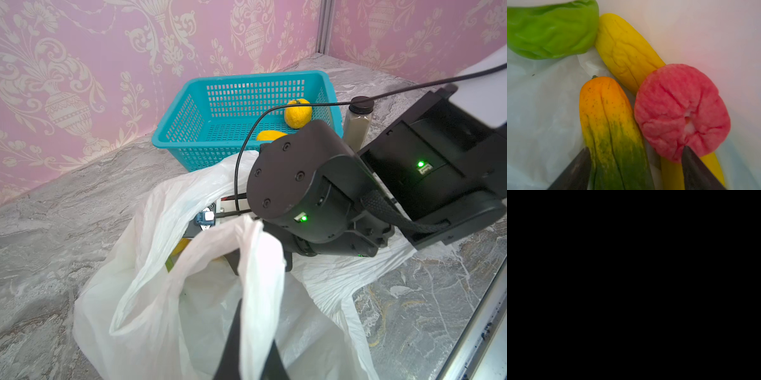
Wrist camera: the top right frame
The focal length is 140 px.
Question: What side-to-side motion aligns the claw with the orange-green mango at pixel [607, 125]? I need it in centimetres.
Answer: Estimate: 2.0 centimetres to the left.

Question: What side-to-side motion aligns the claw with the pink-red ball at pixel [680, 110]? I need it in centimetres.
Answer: Estimate: 3.0 centimetres to the right.

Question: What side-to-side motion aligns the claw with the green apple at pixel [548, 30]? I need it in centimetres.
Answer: Estimate: 6.3 centimetres to the left.

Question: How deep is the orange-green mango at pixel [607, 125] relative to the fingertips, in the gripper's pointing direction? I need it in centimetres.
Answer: 1.7 centimetres or so.

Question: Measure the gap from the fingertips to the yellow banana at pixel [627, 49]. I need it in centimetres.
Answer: About 8.8 centimetres straight-line.

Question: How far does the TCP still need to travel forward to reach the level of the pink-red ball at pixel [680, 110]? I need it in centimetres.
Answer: Roughly 0.9 centimetres.

